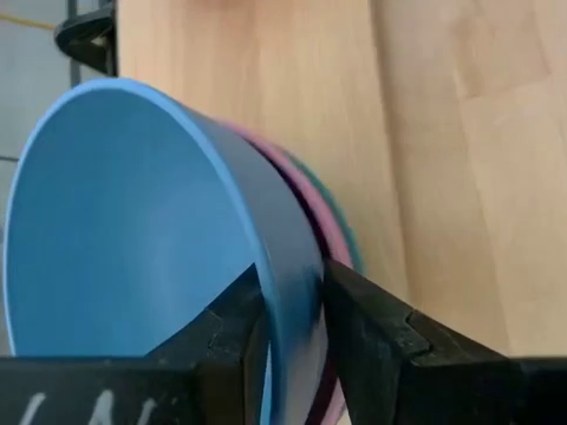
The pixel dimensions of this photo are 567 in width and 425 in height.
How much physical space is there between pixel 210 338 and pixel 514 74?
0.23 m

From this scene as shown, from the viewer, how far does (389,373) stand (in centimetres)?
6.6

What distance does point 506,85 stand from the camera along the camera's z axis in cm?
22.2

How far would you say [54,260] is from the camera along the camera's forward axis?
15.9 centimetres

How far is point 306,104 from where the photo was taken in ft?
0.75

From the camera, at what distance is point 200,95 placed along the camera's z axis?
26.4cm

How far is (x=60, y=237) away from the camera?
15.9 centimetres

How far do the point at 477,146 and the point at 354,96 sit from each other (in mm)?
78

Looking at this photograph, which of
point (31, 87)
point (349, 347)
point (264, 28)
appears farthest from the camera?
point (31, 87)

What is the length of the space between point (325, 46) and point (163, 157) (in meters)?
0.13

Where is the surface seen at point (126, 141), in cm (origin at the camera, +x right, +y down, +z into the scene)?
(-6.1, -2.8, 14.5)

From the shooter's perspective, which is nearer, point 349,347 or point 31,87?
point 349,347

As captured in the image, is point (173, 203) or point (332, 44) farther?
point (332, 44)

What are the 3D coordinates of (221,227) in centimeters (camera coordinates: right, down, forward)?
(-2.6, 0.6, 15.7)

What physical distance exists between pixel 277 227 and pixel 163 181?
3.29 inches

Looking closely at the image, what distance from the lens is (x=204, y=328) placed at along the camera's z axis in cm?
6.6

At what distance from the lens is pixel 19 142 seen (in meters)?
1.80

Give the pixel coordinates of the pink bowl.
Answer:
(301, 178)
